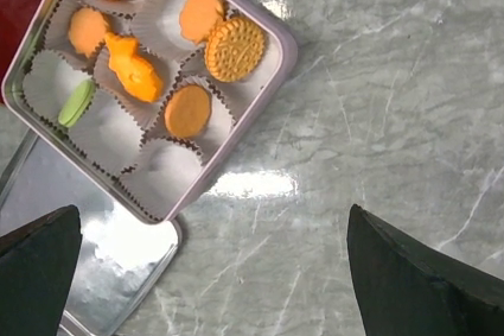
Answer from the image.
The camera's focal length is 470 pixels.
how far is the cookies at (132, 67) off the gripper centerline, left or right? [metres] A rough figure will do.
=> Something like 0.07 m to the left.
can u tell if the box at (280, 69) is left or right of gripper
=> Right.
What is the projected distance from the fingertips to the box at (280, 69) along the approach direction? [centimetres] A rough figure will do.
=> The box at (280, 69) is 17 cm ahead.
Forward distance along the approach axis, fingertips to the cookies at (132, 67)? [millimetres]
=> It's 211 mm.
